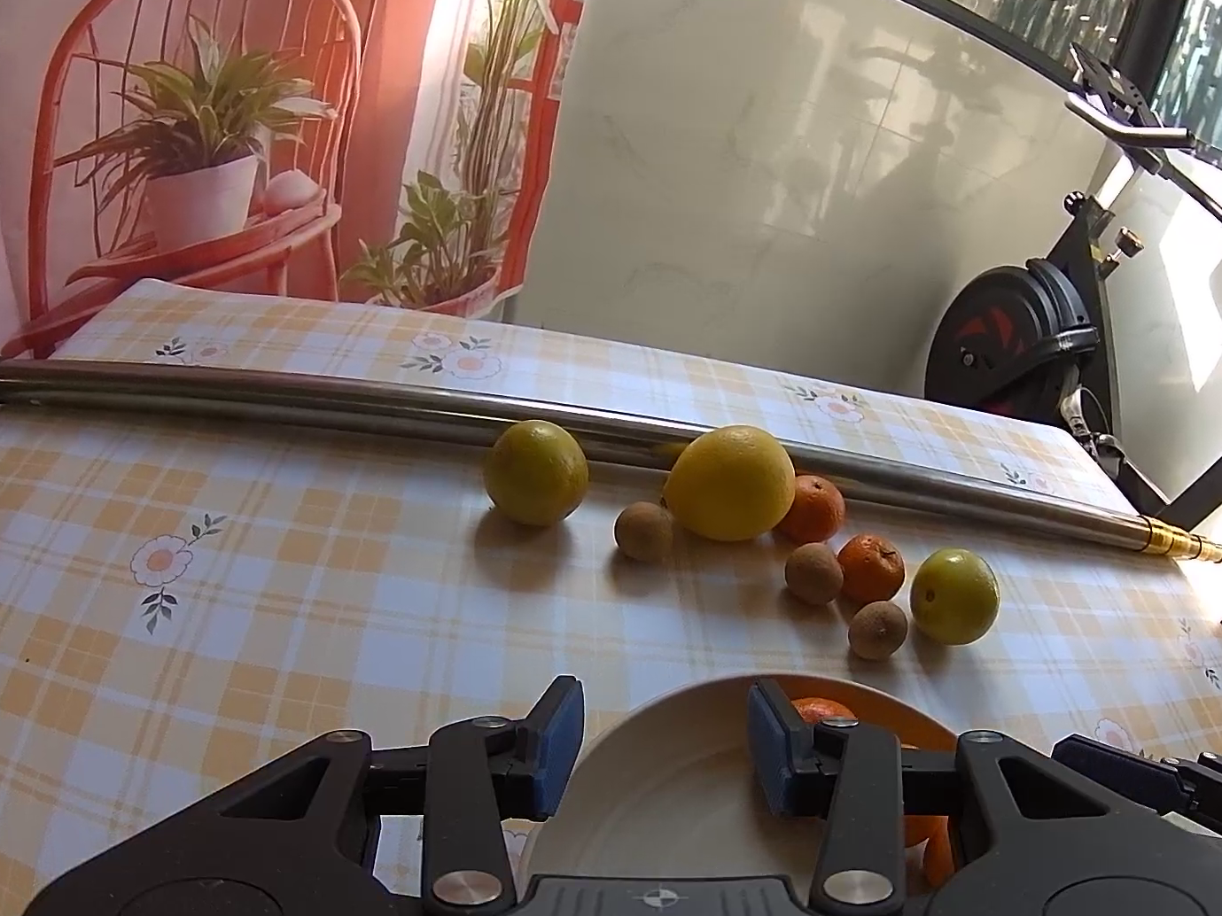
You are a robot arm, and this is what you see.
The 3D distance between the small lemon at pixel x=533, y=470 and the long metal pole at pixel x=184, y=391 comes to 0.21 meters.
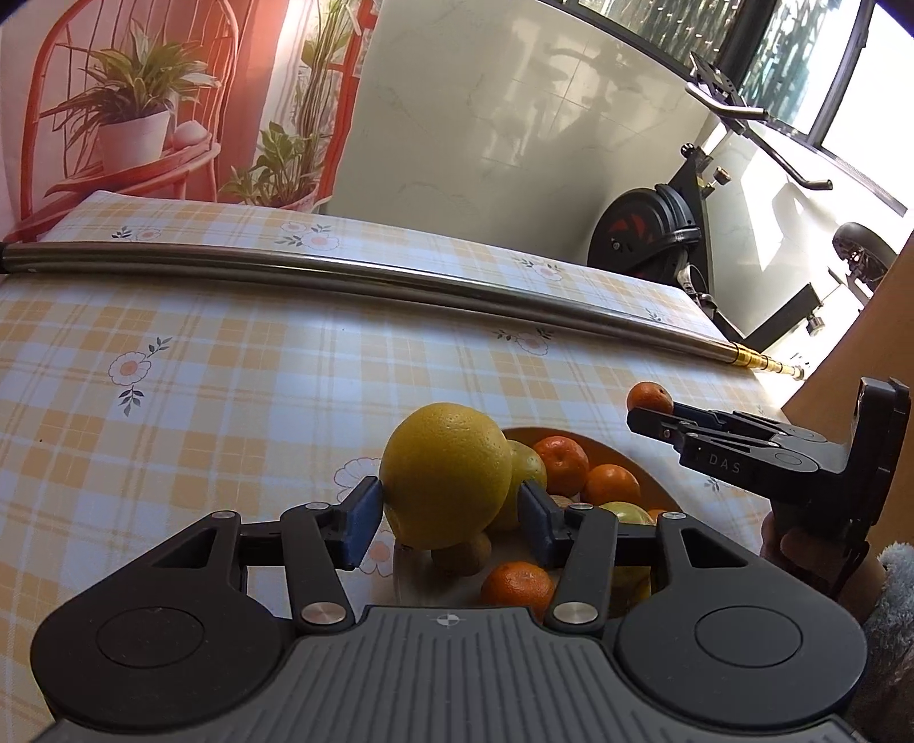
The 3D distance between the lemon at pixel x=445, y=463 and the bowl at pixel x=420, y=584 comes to 0.08 meters.
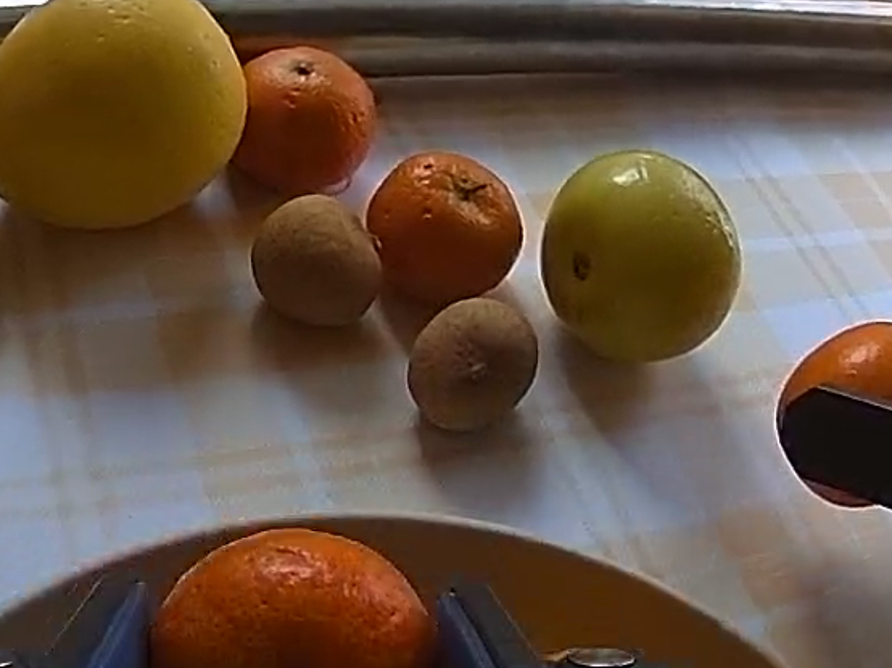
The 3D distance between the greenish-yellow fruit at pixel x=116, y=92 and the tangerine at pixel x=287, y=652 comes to 0.16 meters.
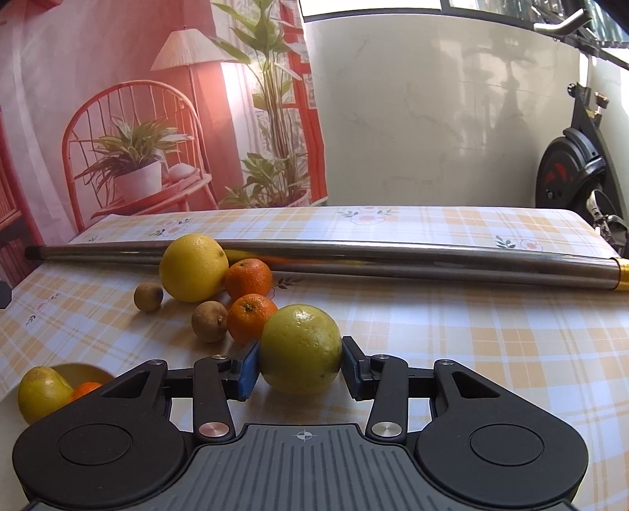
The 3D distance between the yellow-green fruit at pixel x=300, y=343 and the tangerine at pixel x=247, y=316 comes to 0.07 meters.
